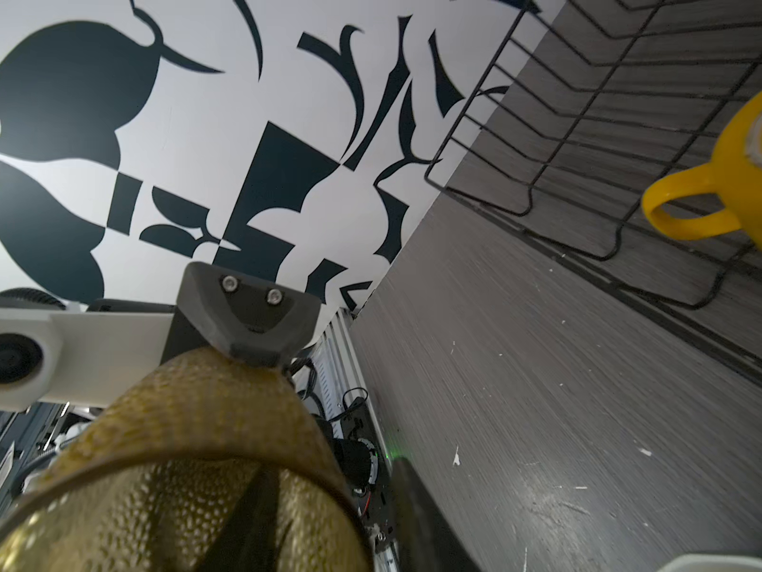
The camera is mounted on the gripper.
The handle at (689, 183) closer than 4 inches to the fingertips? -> No
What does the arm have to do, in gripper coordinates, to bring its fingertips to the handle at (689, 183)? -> Right 7.6 inches; up 2.2 inches; forward 4.8 inches
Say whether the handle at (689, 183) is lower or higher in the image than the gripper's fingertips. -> Higher
